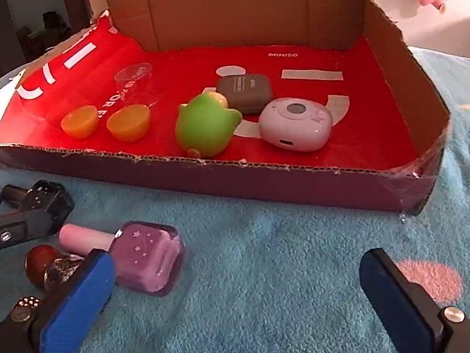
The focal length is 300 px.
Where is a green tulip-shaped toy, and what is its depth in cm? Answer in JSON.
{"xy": [206, 124], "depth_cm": 19.1}
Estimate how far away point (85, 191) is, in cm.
19.8
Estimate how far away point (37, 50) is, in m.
3.209
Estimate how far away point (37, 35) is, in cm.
319.4
